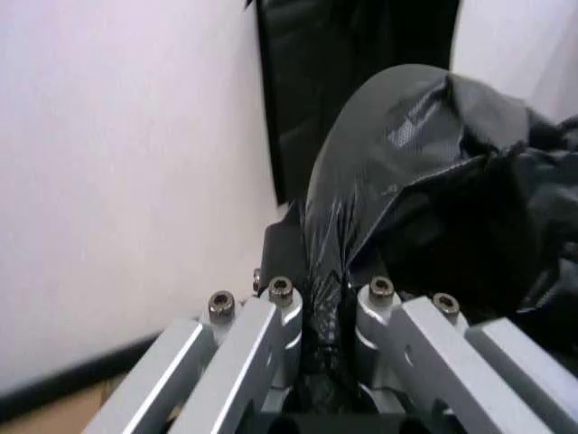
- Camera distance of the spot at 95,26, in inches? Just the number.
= 14
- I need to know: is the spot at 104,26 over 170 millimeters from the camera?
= yes
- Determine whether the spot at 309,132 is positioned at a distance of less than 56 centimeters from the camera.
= yes
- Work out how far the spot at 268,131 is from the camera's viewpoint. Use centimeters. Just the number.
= 46
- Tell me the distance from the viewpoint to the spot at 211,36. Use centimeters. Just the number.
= 39
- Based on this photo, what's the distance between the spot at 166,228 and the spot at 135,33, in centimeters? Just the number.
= 22
